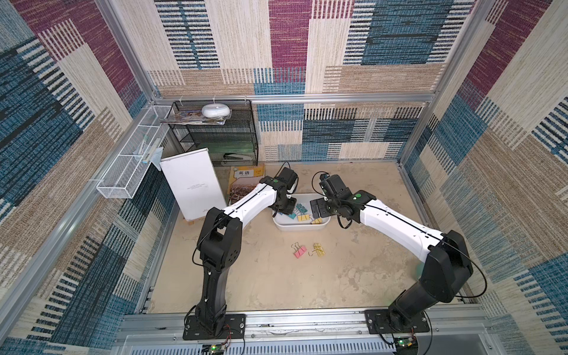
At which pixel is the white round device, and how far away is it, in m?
(216, 111), 0.881 m
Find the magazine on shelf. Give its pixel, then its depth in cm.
(196, 117), 91.7 cm
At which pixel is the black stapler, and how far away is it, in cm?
(229, 155), 112.4 cm
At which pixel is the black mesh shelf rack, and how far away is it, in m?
(232, 143), 1.115 m
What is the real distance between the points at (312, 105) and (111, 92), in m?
0.750
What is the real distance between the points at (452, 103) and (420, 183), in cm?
39.1
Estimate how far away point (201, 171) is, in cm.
86.6
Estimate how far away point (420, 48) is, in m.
0.829
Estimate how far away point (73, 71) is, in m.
0.604
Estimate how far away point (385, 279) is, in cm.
84.3
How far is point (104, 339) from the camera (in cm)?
68.8
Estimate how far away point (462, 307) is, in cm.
81.0
